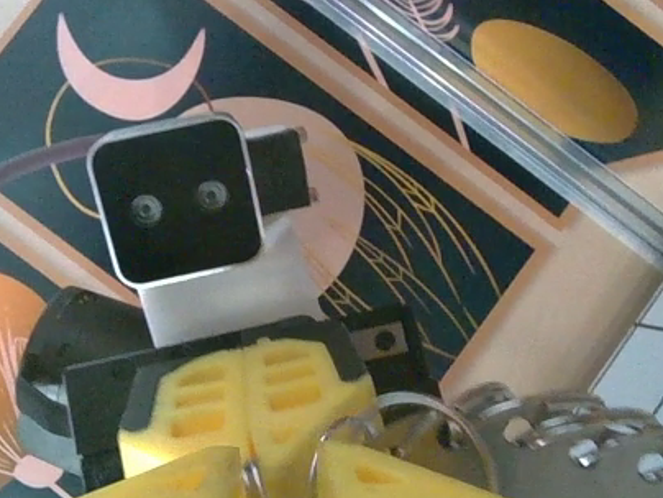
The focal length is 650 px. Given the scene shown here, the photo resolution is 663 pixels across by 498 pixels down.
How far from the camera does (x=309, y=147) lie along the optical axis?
72.6cm

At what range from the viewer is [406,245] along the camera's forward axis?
74.0 centimetres

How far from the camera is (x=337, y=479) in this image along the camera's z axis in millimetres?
78

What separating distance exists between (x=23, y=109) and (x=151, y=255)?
1.979 ft

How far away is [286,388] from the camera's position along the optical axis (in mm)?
132

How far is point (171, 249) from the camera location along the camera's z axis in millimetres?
174

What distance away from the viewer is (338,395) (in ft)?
0.407

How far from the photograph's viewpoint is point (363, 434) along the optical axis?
11.9cm

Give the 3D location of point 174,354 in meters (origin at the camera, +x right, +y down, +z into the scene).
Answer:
(-0.044, 0.029, 0.177)

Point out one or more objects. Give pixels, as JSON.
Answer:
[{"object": "keyring", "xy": [498, 457]}]

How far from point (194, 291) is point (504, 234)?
0.617 m

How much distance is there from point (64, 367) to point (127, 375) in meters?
0.079

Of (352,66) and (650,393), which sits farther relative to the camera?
(352,66)

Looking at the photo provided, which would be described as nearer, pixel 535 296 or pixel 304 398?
pixel 304 398

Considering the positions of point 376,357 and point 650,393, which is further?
point 650,393

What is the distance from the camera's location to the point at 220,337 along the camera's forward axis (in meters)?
0.181

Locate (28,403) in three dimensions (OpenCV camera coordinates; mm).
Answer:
(-118, 60, 242)

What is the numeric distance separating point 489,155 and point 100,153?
63.8cm
